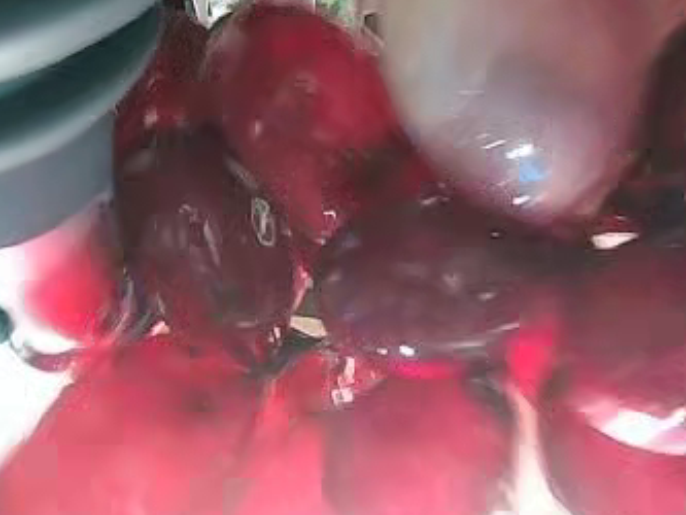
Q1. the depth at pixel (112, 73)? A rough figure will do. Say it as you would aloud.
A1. seven centimetres

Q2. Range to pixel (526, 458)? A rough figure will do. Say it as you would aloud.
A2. eight centimetres

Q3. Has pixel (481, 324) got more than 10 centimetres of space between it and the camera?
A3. nope

